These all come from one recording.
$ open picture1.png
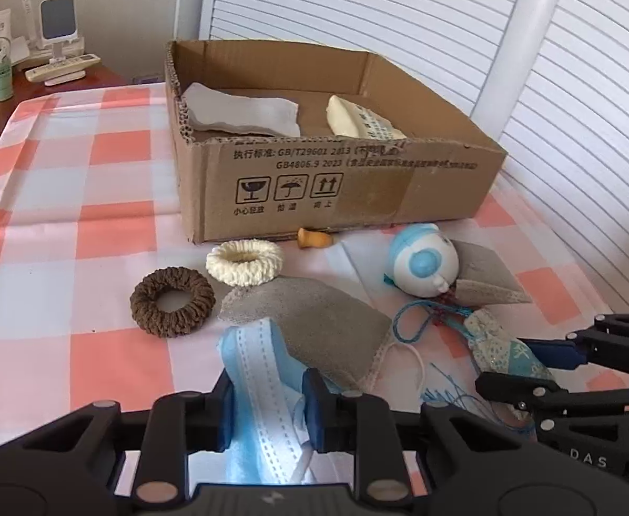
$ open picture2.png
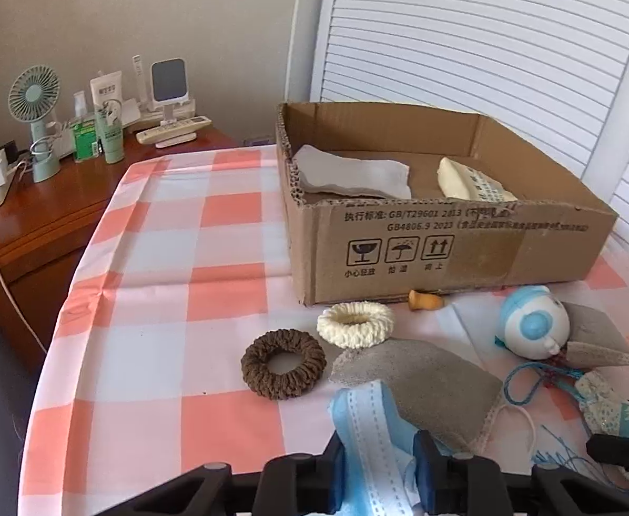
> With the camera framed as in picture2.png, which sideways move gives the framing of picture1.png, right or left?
Right.
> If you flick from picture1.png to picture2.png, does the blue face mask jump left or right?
Right.
